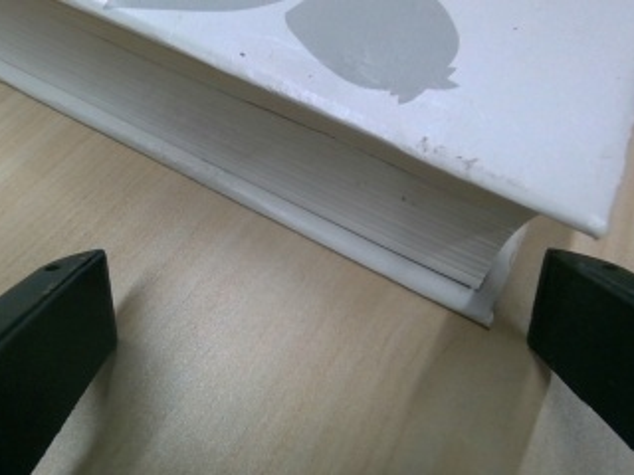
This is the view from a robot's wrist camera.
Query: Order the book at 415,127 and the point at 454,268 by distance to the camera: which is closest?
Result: The book at 415,127
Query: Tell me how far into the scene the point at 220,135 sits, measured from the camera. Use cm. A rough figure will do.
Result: About 10cm
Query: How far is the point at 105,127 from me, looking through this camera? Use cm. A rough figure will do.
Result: About 12cm
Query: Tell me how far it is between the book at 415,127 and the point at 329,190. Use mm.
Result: About 29mm
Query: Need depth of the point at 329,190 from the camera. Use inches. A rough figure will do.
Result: About 4in
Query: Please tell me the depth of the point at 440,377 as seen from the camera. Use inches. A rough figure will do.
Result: About 4in
